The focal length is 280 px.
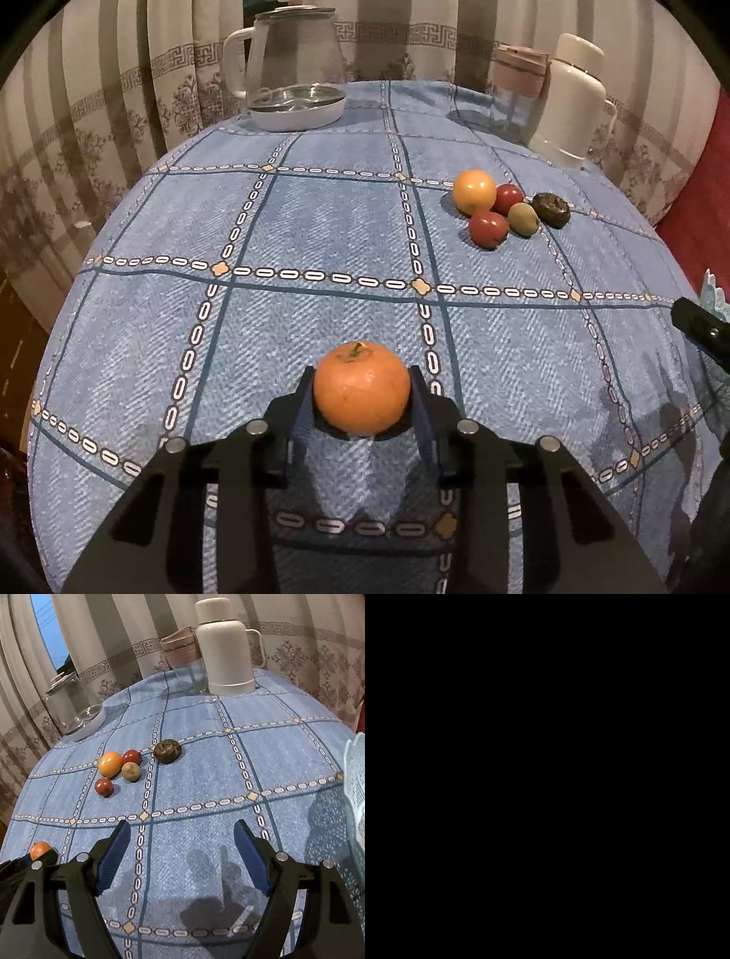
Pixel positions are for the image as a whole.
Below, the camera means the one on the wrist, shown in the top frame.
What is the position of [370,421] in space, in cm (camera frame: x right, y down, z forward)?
(0.3, 4.3, 9.5)

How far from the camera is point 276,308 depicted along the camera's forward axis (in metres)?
0.15

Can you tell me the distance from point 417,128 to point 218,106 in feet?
1.37

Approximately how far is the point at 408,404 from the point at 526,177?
30.5 centimetres

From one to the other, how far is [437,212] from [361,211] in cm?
6.2

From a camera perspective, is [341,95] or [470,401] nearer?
[470,401]

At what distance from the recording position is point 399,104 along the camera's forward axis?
1.316ft

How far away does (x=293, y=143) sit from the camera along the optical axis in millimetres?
284

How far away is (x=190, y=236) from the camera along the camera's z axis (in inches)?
6.93

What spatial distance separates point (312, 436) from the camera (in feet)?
0.36

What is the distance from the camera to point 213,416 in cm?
10.9

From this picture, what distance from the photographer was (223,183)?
8.61 inches

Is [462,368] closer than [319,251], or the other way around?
[462,368]

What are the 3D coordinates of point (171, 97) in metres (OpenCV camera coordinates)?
(-0.370, -0.394, 0.338)

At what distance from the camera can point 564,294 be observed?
0.17 metres

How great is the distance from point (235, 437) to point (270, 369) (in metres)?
0.06
